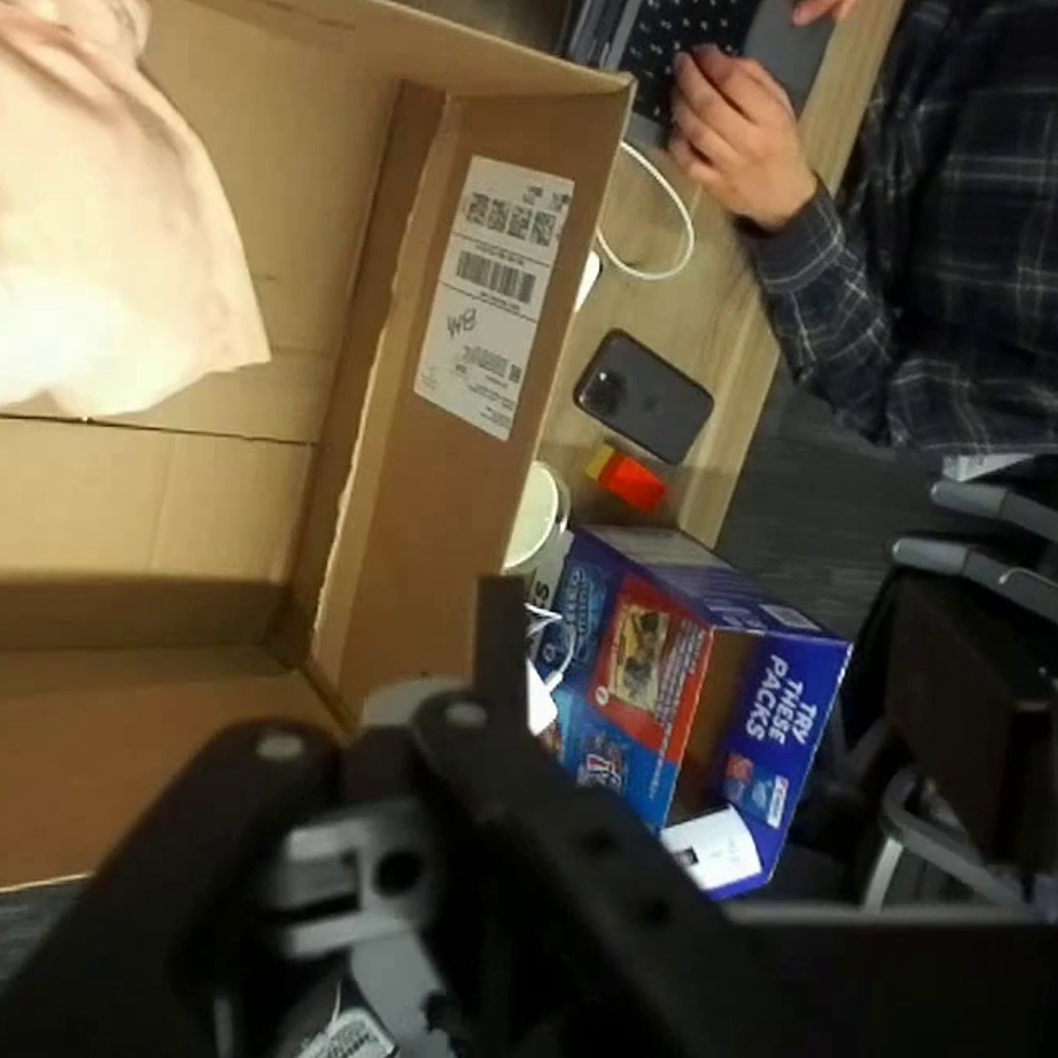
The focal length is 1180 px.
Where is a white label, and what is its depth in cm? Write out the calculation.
Pixel: (495, 297)
Edges: (459, 418), (524, 168)
Size in pixels = √((524 − 459)² + (418 − 168)²) = 258 px
True size ≈ 15.5 cm
Depth = focal length × true size / size in pixels = 1180 × 15.5 / 258 = 70.9 cm
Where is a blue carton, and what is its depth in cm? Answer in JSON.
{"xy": [788, 704], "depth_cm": 103.1}
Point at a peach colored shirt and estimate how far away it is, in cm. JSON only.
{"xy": [47, 221], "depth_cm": 69.5}
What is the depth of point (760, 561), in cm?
257.8
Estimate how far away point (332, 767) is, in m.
0.12
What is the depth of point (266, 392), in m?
0.88
